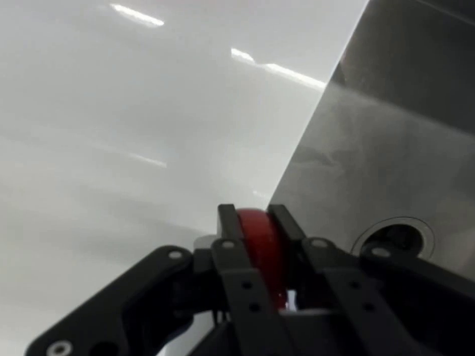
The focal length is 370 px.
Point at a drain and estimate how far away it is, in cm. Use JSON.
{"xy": [405, 232], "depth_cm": 52.3}
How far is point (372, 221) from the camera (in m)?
0.487
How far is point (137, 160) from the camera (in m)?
0.253
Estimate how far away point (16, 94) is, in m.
0.230
